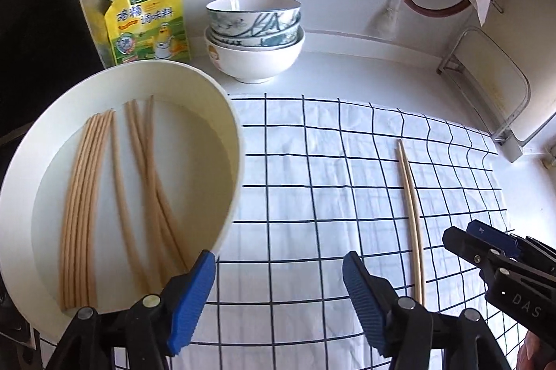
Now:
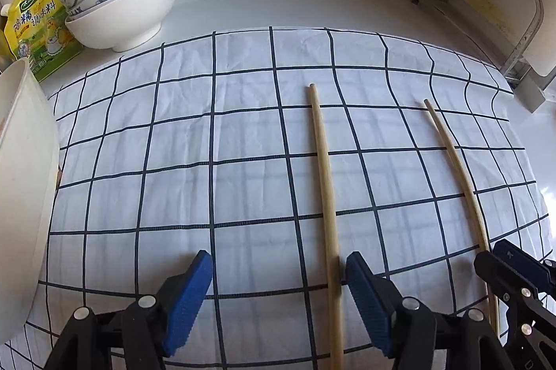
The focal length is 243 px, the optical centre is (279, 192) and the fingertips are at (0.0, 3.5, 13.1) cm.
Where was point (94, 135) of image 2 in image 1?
[255, 152]
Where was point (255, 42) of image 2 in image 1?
[364, 115]
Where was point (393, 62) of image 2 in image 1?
[431, 136]
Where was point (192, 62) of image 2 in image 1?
[325, 118]
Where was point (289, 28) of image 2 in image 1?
[380, 107]
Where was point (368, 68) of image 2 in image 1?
[418, 139]
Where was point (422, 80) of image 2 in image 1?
[444, 147]
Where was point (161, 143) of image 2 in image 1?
[318, 170]
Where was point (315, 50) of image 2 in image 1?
[394, 125]
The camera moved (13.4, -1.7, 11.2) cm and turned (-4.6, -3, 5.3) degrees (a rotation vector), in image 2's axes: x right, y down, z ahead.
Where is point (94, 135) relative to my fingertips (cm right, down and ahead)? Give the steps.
Same point in image 1: (255, 152)
Lens distortion: too large to triangulate
Depth ≈ 15.1 cm
Right of the camera ≈ -15.1 cm
Down from the camera ≈ -4.7 cm
From the fingertips = (right, down, depth) - fingertips = (-15.1, -4.7, 15.1) - (0.0, 3.5, 13.1) = (-15.1, -8.2, 2.0) cm
Between the fingers? no
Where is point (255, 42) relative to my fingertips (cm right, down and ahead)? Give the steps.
Same point in image 1: (364, 115)
Lens distortion: too large to triangulate
Depth ≈ 16.5 cm
Right of the camera ≈ -1.9 cm
Down from the camera ≈ -11.9 cm
From the fingertips = (right, down, depth) - fingertips = (-1.9, -11.9, 16.5) - (0.0, 3.5, 13.1) = (-1.9, -15.4, 3.4) cm
Between the fingers? no
